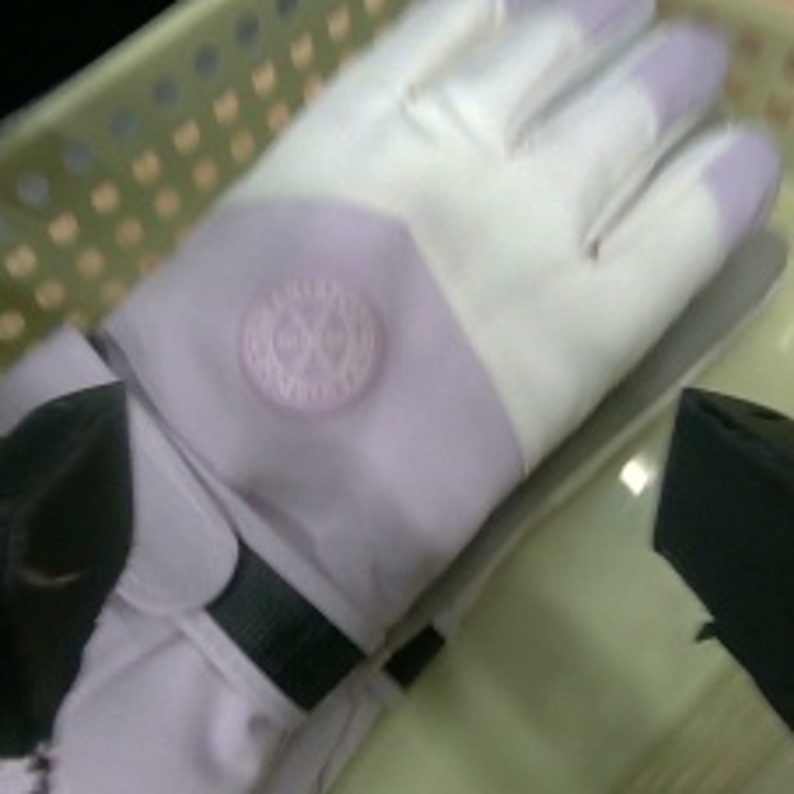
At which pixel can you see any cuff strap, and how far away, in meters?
<281, 634>, 0.143 m
